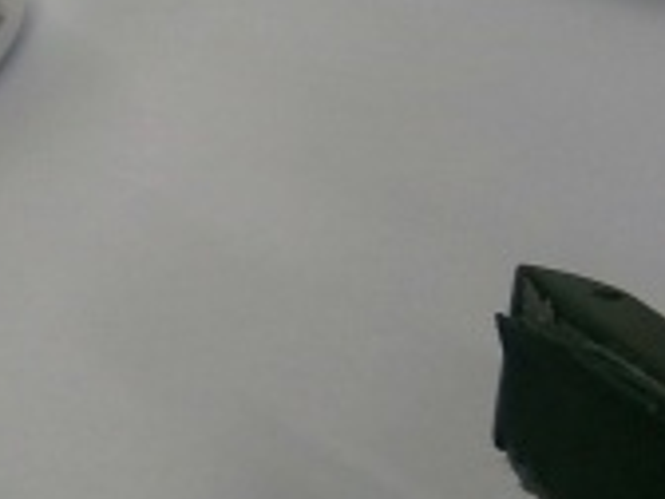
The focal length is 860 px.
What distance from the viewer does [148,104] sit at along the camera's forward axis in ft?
0.686

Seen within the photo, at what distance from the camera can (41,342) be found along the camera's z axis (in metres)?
0.182

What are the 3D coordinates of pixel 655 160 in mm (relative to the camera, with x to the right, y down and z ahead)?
(63, -18, 187)

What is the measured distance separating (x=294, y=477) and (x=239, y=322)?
3.4cm

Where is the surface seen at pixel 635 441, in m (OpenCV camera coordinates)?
(0.026, 0.017, 0.081)

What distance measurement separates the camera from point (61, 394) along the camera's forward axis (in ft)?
0.577

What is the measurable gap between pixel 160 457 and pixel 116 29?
0.115 meters

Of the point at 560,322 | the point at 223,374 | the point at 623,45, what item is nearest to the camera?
the point at 560,322

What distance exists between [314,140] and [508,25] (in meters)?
0.051

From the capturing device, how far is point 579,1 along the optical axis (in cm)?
20.7

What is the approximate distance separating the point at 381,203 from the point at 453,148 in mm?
20

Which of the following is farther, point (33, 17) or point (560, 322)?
point (33, 17)

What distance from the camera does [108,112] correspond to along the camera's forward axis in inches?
8.25

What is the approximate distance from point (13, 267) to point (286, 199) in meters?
0.065

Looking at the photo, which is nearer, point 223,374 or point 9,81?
point 223,374

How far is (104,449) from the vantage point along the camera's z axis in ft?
0.556

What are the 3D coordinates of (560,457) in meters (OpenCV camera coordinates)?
(0.023, 0.022, 0.095)

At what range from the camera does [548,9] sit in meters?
0.207

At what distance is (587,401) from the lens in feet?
0.292

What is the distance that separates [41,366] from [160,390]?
0.093 ft

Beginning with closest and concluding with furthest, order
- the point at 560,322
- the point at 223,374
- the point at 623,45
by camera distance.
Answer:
1. the point at 560,322
2. the point at 223,374
3. the point at 623,45

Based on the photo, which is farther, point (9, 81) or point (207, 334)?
point (9, 81)

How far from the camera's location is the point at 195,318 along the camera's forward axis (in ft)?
0.594
